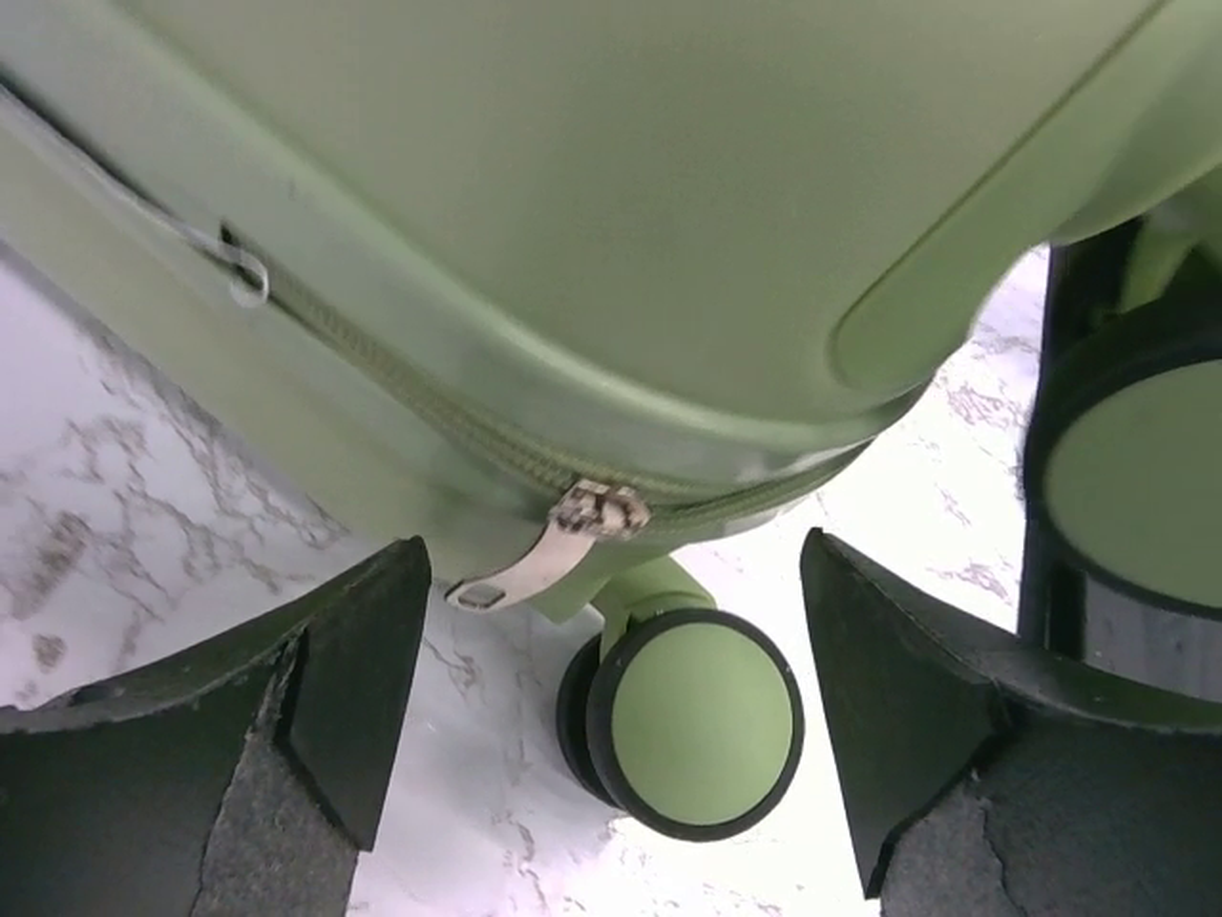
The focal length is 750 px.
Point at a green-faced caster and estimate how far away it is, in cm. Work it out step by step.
Position in the image: (684, 740)
Opposite edges: (680, 610), (680, 837)
Apparent size = 837 − 610 = 227 px
Actual size ≈ 5.0 cm
Distance = focal length × actual size / apparent size = 750 × 5.0 / 227 = 16.5 cm
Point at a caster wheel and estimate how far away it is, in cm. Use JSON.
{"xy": [1121, 457], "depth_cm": 10.0}
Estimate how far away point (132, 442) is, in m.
0.198
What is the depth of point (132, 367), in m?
0.206
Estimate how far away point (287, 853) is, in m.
0.088
